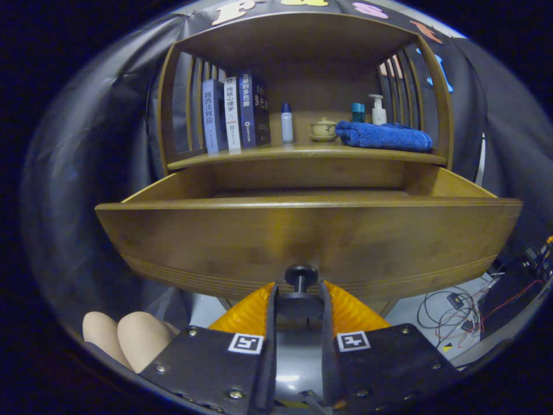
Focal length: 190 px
How far from the camera would you say the pulled-out wooden drawer near <307, 236> is?
1: 179 millimetres 2: 126 millimetres
-> 2
Find which of the spot at <217, 290> and the drawer knob near <300, 275> lies farther from the camera.
1: the spot at <217, 290> 2: the drawer knob near <300, 275>
-> 1
What depth does the camera see the spot at <364, 242> at?
1: 205 millimetres 2: 123 millimetres
-> 2
Quick one: depth of the spot at <408, 155>?
1: 495 millimetres 2: 65 millimetres 3: 251 millimetres 4: 127 millimetres
-> 3
how much deeper in the frame is the spot at <326, 141> than the spot at <286, 304>
1: 168 millimetres 2: 361 millimetres 3: 246 millimetres 4: 115 millimetres
-> 2
Which one is closer to the lens, the spot at <409, 268> or the spot at <189, 272>, in this image?
1: the spot at <189, 272> 2: the spot at <409, 268>
-> 2
